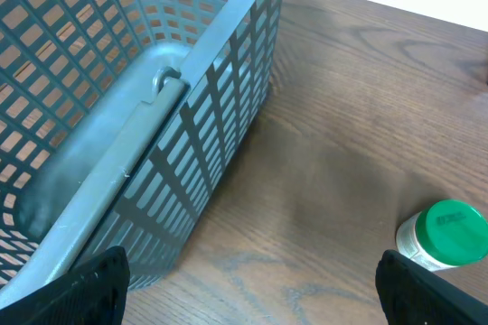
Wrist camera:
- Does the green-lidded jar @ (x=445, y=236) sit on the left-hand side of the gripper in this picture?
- No.
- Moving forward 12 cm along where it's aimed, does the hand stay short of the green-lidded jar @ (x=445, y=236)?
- Yes.
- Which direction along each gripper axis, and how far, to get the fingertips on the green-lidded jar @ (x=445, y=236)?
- 19.6 cm right, 12.6 cm down, 16.4 cm forward.
